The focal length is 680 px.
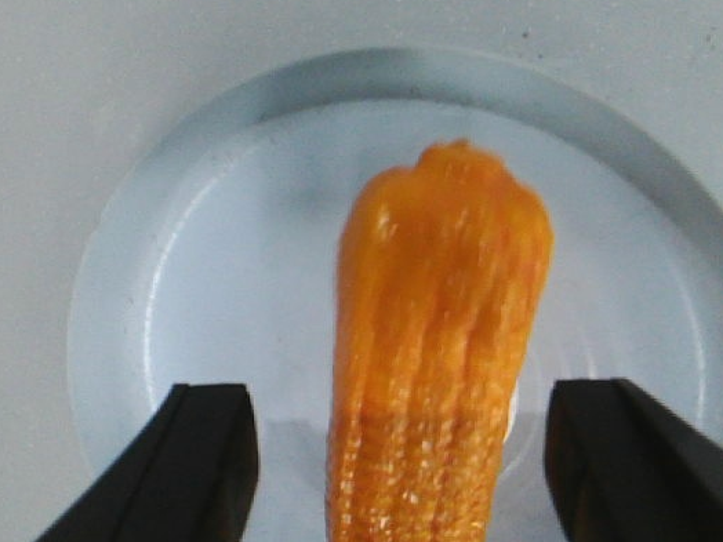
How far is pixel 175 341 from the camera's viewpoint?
0.654 feet

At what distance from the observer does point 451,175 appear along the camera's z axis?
135 mm

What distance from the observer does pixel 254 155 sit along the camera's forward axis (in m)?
0.178

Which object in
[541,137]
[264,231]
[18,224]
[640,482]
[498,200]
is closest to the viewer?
[640,482]

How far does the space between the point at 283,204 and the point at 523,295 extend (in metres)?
0.073

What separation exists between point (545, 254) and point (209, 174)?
0.092 meters

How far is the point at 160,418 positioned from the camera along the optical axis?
10.3 centimetres

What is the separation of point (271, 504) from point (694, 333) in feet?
0.418

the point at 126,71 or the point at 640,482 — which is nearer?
the point at 640,482

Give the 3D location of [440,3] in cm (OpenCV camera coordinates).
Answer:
(1.9, -6.4, 16.1)

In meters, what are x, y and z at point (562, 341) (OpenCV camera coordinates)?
(0.052, 0.018, 0.174)

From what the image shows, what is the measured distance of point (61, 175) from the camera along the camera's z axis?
197 millimetres

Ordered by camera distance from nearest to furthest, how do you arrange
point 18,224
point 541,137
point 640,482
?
point 640,482 → point 541,137 → point 18,224

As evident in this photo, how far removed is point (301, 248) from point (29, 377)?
10.1 cm

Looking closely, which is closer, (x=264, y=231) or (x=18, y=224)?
(x=264, y=231)

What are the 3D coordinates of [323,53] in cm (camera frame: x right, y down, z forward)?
(-1.0, -5.5, 17.1)

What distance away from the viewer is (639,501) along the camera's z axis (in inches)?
3.41

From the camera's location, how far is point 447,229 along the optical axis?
12.9 centimetres

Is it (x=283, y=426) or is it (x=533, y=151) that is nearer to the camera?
(x=533, y=151)

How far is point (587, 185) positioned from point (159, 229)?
0.113 meters

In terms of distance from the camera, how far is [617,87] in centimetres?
15.6

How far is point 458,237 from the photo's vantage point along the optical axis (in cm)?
12.9

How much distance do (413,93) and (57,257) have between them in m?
0.116
